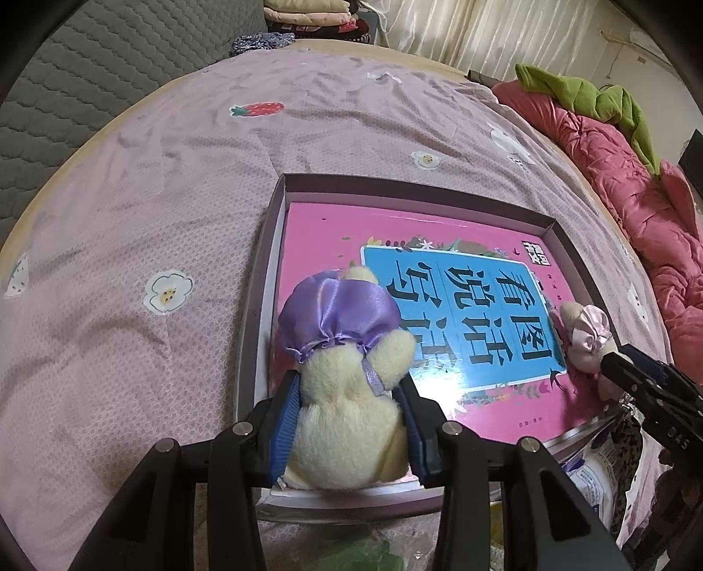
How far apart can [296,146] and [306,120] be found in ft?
0.231

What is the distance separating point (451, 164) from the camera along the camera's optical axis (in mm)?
277

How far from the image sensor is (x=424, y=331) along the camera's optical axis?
16.8 centimetres

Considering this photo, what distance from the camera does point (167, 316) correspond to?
5.74 inches

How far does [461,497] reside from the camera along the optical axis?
47 mm

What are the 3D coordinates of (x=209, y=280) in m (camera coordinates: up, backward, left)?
(0.018, -0.164, 0.093)

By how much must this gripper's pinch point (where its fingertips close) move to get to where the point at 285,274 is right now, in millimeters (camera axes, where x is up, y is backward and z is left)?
(57, -46, 42)

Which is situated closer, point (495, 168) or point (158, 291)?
point (158, 291)

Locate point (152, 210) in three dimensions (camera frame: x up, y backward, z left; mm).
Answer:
(85, -179, 171)

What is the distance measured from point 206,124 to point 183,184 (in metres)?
0.139

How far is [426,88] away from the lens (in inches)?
17.93

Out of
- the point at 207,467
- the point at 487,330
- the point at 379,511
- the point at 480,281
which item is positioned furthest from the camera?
the point at 480,281

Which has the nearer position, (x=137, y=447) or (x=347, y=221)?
(x=137, y=447)

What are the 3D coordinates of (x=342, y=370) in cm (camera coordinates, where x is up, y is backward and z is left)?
(-2.4, -10.1, 0.2)

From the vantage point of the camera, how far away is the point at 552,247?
0.789ft

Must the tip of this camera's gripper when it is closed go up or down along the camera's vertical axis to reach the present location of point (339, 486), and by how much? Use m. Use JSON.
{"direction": "down", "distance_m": 0.030}

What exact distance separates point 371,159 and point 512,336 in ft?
0.731

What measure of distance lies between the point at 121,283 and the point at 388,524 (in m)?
0.227

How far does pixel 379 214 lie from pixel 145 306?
0.641 feet

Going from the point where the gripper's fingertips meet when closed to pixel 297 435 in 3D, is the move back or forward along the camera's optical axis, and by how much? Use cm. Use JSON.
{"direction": "back", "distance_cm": 4.2}

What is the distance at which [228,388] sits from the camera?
13.6cm

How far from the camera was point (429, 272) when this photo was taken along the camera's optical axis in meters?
0.195

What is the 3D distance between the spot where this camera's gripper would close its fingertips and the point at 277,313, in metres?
0.060

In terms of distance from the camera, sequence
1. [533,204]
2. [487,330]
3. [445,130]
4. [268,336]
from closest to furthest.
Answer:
1. [268,336]
2. [487,330]
3. [533,204]
4. [445,130]

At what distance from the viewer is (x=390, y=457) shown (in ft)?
0.268

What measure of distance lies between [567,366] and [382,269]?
0.179 m

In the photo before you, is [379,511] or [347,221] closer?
[379,511]
